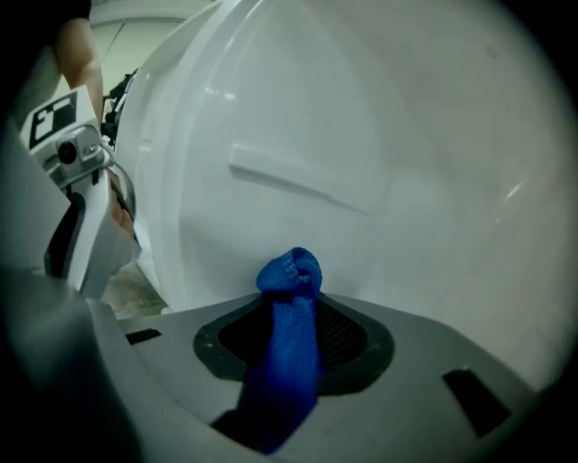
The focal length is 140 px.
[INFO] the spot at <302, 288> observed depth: 9 cm
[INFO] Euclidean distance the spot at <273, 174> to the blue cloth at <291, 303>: 9 cm
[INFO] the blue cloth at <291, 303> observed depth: 9 cm
